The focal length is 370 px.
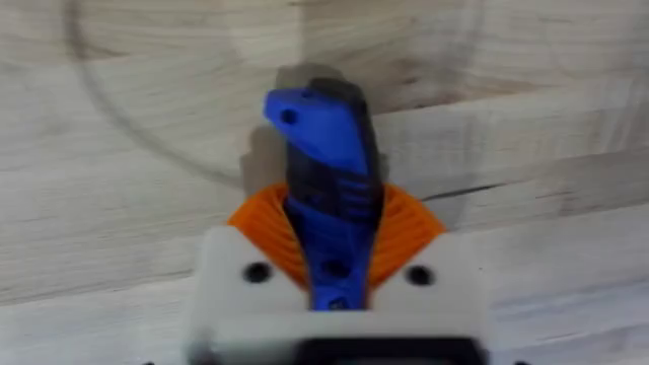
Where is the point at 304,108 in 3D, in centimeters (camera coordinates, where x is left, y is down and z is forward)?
(1.1, -3.1, 16.8)

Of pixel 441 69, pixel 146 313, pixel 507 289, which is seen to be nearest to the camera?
pixel 441 69

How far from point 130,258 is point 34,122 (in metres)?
0.091

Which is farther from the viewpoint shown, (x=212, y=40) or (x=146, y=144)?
(x=146, y=144)

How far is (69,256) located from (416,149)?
0.210m

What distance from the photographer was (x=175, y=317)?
9.97 inches

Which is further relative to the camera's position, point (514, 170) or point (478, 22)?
point (514, 170)

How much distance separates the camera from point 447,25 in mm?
173

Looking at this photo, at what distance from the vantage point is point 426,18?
0.171 meters

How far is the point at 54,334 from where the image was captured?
249 mm

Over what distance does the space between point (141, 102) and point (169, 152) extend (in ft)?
0.092

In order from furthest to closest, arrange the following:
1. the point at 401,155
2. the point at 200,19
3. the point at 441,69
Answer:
the point at 401,155 → the point at 441,69 → the point at 200,19

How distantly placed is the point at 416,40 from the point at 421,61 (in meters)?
0.011

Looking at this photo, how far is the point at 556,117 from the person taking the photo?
8.05 inches

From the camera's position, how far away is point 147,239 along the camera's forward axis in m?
0.217

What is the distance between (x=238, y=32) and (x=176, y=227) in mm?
117

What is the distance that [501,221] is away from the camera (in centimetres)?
24.0

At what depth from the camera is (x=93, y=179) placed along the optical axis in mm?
194

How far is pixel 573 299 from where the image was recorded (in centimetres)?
29.2

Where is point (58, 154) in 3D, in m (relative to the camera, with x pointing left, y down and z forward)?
(0.135, -0.011, 0.184)

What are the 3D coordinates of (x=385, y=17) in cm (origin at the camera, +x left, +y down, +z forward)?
(-2.6, -7.2, 16.8)

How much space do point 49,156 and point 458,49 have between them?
20.9cm

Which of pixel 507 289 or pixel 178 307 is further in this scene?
pixel 507 289
